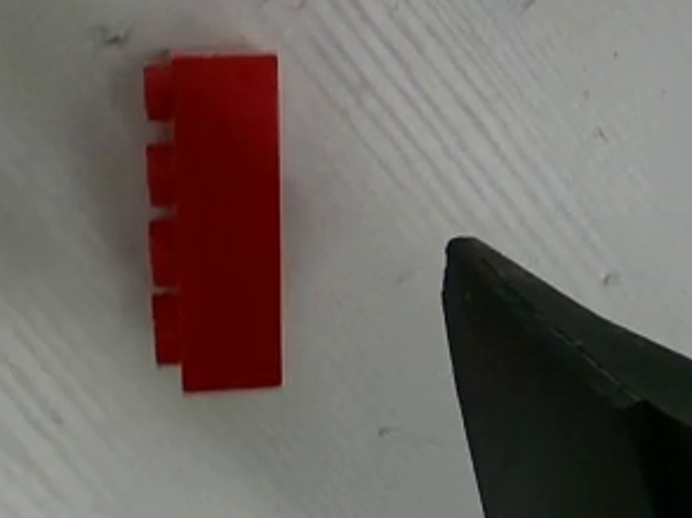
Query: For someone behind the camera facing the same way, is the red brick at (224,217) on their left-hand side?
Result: yes
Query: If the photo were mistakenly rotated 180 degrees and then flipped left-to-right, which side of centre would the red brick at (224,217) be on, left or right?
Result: left
